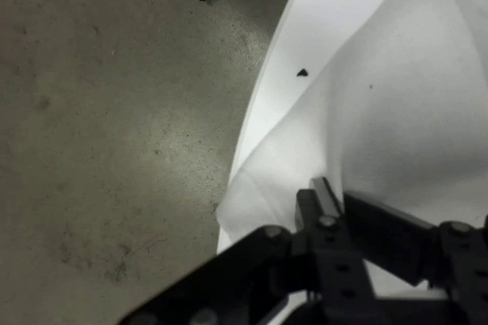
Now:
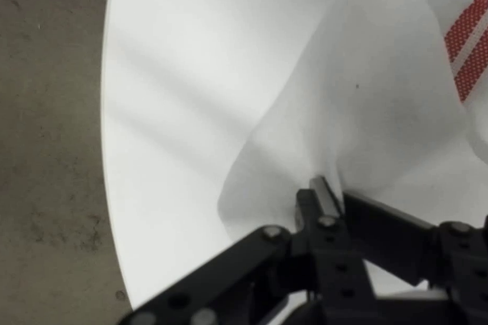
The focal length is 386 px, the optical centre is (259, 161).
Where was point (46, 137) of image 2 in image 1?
[95, 159]
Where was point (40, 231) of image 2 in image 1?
[68, 251]
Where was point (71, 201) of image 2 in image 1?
[106, 226]
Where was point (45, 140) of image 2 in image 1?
[94, 161]
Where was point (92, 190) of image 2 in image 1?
[129, 219]
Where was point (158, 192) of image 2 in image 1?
hidden
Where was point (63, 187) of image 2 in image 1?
[101, 211]
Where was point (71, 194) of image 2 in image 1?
[107, 219]
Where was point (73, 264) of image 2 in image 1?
[93, 292]
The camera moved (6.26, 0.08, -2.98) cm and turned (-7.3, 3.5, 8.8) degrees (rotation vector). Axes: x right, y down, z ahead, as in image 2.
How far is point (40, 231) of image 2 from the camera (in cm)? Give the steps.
In image 1: (68, 251)
Lens distortion: small
With the camera's turn undone = (68, 251) rotated by (7.3, -3.5, -8.8) degrees = (56, 232)
Disparity in x = 56 - 40 = 16 px
Pixels from centre = 56 - 259 = -203 px
Depth = (focal length * move right - pixels from centre * move ahead) / disparity = (386 * 6.26 - (-203) * (-2.98)) / 16 = (2416.36 - 604.94) / 16 = 1811.42 / 16 = 113.2 cm
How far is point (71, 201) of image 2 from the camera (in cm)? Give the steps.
In image 1: (106, 226)
Lens distortion: small
With the camera's turn undone = (106, 226) rotated by (7.3, -3.5, -8.8) degrees = (89, 202)
Disparity in x = 89 - 71 = 18 px
Pixels from centre = 89 - 259 = -170 px
Depth = (focal length * move right - pixels from centre * move ahead) / disparity = (386 * 6.26 - (-170) * (-2.98)) / 18 = (2416.36 - 506.6) / 18 = 1909.76 / 18 = 106.1 cm
